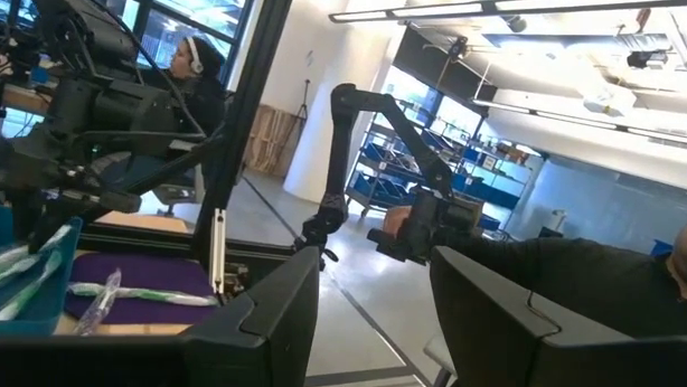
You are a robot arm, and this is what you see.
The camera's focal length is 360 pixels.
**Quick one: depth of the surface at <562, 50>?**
3.60 m

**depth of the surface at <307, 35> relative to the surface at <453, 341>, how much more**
4.43 m

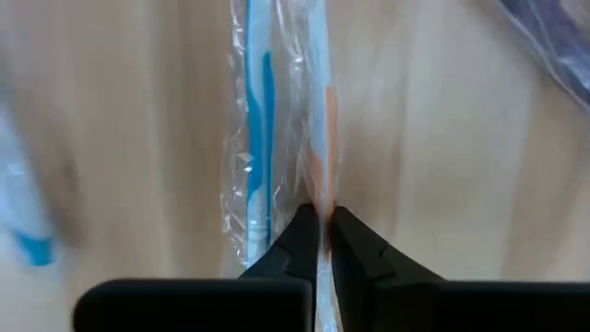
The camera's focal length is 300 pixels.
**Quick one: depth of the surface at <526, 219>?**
0.11 m

